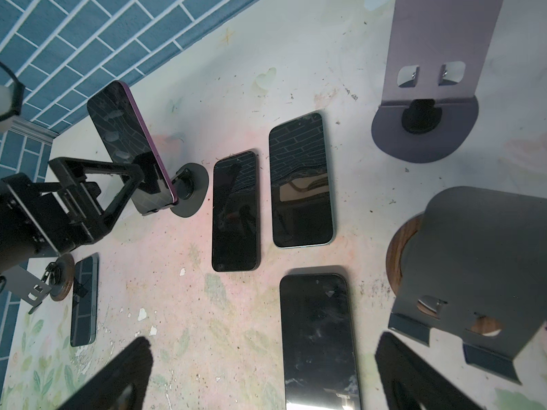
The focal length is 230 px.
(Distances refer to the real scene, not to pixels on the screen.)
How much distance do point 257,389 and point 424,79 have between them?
311 millimetres

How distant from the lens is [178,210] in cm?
36.1

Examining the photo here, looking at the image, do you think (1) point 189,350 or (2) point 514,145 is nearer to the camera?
(2) point 514,145

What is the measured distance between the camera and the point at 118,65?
0.518 meters

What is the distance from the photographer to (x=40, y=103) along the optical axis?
59.6 cm

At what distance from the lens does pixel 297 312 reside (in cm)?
23.7

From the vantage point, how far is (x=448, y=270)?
14.8 cm

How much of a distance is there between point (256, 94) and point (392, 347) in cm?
33.7

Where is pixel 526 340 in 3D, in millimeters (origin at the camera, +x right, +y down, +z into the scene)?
(146, 74, 140)

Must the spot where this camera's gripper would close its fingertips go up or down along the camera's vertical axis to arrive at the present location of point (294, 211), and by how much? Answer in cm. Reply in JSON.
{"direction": "up", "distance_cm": 4.6}

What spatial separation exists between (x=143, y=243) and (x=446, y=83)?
0.427 metres

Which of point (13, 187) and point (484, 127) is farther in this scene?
point (484, 127)

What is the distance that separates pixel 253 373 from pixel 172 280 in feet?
0.553

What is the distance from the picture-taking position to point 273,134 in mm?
304

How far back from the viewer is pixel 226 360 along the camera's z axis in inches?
10.52

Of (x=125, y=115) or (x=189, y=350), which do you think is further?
(x=189, y=350)

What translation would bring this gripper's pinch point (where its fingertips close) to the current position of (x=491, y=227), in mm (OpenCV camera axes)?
(123, -43, 39)

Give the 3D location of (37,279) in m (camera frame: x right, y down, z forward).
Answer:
(-0.448, 0.132, 0.406)

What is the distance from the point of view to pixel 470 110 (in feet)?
0.741

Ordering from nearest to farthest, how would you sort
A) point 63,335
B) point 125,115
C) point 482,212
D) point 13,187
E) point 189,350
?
point 482,212
point 13,187
point 125,115
point 189,350
point 63,335

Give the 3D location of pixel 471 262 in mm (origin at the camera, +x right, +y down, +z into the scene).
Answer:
(115, 32, 141)

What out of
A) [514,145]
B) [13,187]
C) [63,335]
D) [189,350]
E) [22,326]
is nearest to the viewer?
[13,187]

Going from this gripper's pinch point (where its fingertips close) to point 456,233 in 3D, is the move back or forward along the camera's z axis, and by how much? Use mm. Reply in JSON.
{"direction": "forward", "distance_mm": 48}

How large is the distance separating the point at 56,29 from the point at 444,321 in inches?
28.22

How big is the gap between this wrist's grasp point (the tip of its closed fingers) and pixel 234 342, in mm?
207

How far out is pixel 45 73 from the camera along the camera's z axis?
519mm

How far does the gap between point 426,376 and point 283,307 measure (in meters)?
0.186
